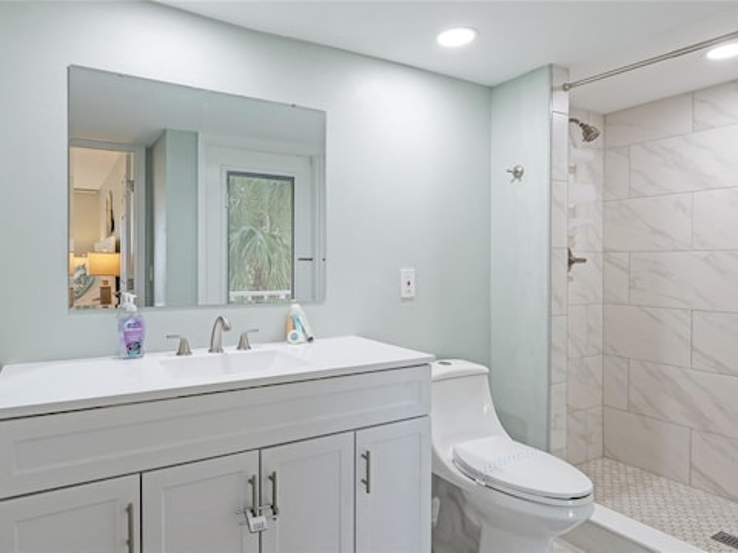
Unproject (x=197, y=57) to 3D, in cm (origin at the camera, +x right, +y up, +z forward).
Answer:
(-62, 79, 172)

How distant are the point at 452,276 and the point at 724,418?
1568 mm

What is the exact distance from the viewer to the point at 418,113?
2.30 m

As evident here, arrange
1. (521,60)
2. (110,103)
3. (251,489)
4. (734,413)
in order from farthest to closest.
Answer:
(734,413) → (521,60) → (110,103) → (251,489)

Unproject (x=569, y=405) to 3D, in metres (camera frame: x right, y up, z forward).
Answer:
(1.15, -0.75, 2.99)

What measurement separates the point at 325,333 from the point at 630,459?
2147mm

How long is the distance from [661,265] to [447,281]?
1.34 m

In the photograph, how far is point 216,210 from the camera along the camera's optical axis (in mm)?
1762

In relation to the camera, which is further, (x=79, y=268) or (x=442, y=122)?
(x=442, y=122)

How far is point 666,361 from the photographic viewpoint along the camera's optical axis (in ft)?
9.50

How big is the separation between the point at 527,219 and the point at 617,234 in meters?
1.04

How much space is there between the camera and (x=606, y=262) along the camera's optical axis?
3.18m

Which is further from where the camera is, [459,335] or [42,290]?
[459,335]

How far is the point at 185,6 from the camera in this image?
1.65 meters

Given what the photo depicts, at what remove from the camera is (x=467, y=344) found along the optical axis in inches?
98.4

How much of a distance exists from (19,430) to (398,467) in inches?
42.7

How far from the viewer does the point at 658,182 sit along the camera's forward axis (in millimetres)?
2928

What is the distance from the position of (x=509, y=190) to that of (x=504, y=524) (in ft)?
4.86

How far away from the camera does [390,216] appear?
2.22 metres

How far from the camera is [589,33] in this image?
2.01 meters

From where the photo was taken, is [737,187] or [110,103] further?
[737,187]

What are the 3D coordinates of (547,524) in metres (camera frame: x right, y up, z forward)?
(0.58, -0.82, 1.69)

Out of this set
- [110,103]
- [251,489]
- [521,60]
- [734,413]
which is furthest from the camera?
[734,413]
